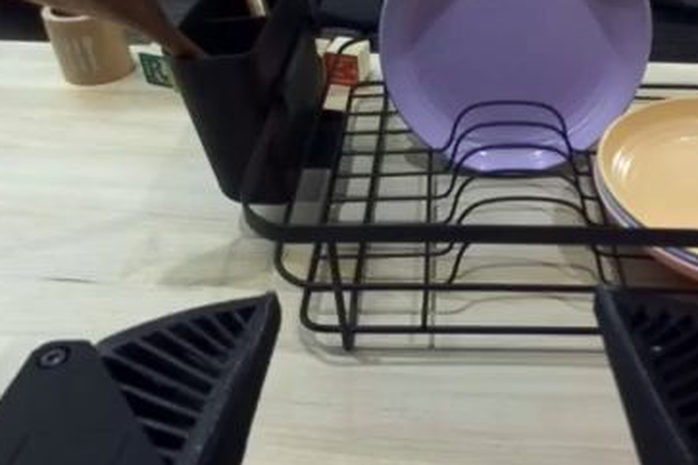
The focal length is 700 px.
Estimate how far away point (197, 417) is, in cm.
13.9
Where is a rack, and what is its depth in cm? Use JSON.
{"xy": [400, 233], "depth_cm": 30.4}
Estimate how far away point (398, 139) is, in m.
0.537
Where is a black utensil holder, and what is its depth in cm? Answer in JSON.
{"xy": [250, 89], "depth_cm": 36.6}
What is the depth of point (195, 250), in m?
0.436
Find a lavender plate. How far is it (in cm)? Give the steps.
Pixel: (516, 18)
Edges: (381, 35), (650, 35)
Span in pixels = 650 - 381 = 269 px
Actual span ~ 17.5 cm
Depth = focal length * actual span / span in pixels = 700 * 17.5 / 269 = 45.5 cm
